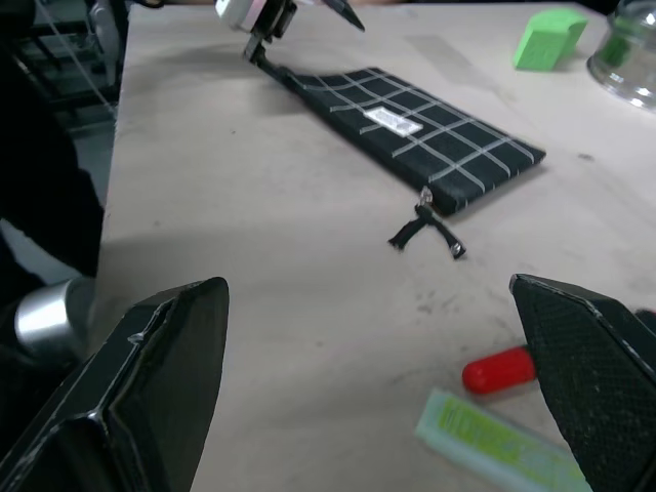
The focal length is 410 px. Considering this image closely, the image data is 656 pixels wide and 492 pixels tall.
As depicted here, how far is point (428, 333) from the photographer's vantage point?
0.709 feet

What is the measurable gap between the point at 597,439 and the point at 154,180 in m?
0.298

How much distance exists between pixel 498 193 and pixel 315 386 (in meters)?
0.207

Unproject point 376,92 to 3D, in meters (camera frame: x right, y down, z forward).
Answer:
(0.053, -0.149, 0.392)

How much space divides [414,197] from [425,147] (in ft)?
0.175

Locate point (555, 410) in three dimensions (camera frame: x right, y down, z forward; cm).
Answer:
(4.9, 3.5, 8.4)

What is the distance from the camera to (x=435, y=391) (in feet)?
0.631

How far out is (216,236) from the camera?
10.22 inches

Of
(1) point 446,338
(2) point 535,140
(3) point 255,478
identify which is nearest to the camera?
(3) point 255,478

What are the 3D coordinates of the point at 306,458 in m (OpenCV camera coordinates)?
(-0.006, 0.089, 0.168)

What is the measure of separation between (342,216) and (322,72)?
9.31 inches

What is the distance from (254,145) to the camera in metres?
0.336

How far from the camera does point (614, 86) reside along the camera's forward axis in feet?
1.481

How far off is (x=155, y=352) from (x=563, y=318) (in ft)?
0.252

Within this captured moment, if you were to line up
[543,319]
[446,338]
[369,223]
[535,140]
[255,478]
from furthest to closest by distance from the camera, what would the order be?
1. [535,140]
2. [369,223]
3. [446,338]
4. [255,478]
5. [543,319]

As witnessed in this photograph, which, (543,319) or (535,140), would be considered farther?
(535,140)

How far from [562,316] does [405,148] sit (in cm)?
25.5

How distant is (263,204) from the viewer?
0.928ft

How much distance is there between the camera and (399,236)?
265mm

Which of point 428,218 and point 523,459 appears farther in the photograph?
point 428,218

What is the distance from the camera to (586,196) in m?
0.309

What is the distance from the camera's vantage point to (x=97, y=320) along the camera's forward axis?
9.64 inches

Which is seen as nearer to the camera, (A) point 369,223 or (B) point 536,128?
(A) point 369,223
